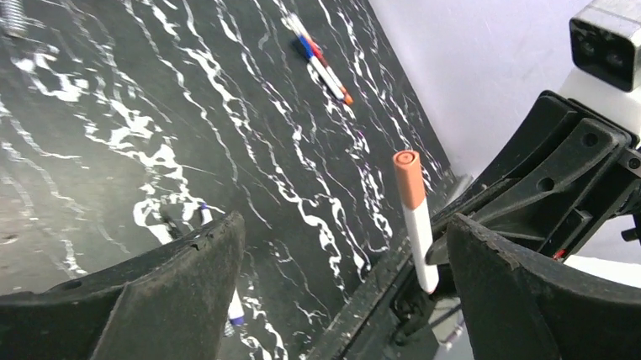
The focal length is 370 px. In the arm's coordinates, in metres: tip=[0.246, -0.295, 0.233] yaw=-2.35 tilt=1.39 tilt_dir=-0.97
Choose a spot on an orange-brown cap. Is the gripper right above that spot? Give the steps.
Orange-brown cap: pixel (407, 163)
Going straight down, the gripper lands at: (148, 277)
Error right in the picture: about 0.023 m
Error up in the picture: about 0.028 m
Picture right, in the arm's axes = (cos(yaw), sin(yaw)) = (cos(-2.35), sin(-2.35)) = (-0.703, -0.711)
Picture up, in the arm's axes = (-sin(yaw), cos(yaw)) = (0.711, -0.703)
Move = error right * picture right + error up * picture up = 0.023 * (-0.703, -0.711) + 0.028 * (0.711, -0.703) = (0.004, -0.036) m
Target = tip + move = (0.246, -0.295) + (0.004, -0.036) = (0.250, -0.331) m
Length of the move = sqrt(0.004^2 + (-0.036)^2) = 0.036 m
Lined up (within 0.02 m)? 0.036 >= 0.02, so no
